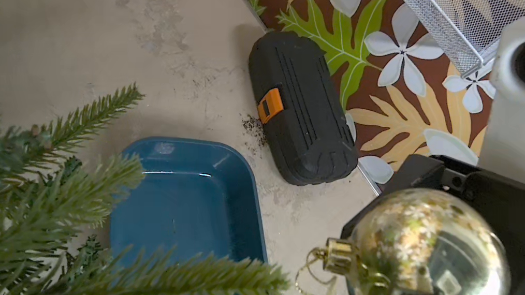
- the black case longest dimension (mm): 253
